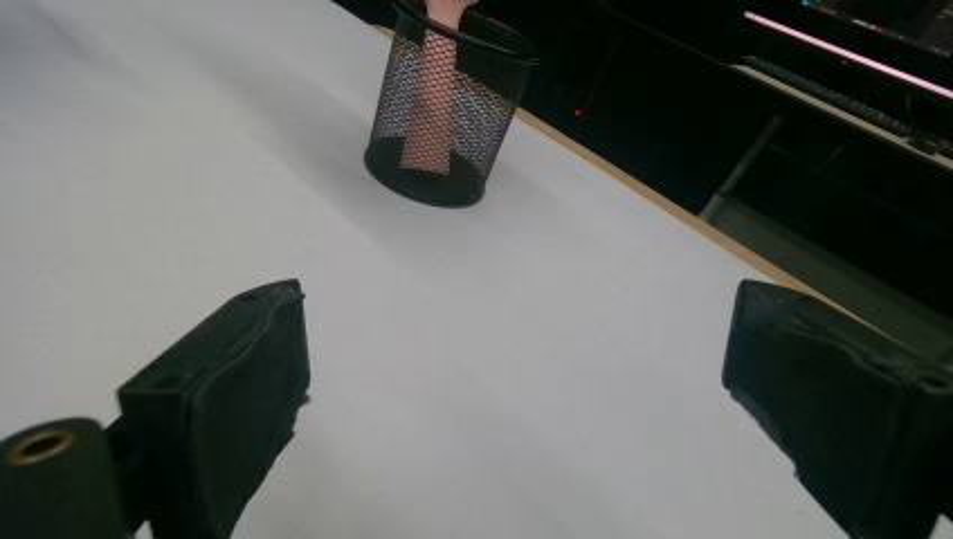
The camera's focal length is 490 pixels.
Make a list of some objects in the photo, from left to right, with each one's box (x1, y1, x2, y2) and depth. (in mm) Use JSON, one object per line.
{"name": "black mesh pen holder", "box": [364, 0, 537, 207], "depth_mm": 264}
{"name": "pink wooden stick", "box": [400, 0, 476, 175], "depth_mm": 278}
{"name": "black keyboard", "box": [742, 56, 913, 137], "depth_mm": 1246}

